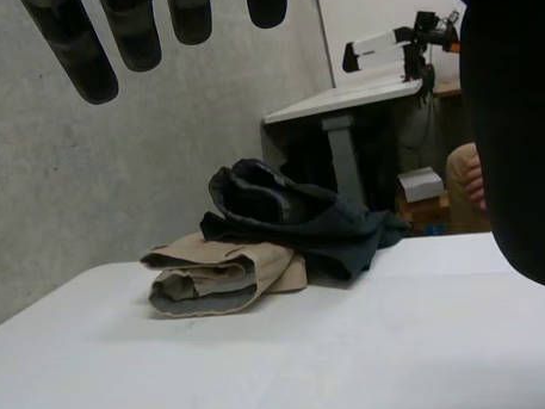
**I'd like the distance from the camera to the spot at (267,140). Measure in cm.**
Around 186.4 cm.

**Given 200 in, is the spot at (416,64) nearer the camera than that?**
Yes.

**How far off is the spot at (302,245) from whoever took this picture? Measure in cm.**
Around 60.0 cm.

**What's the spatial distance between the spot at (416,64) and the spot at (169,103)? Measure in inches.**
Around 45.8 in.

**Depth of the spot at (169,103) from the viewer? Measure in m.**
Around 1.283 m.

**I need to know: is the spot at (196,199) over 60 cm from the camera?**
Yes.

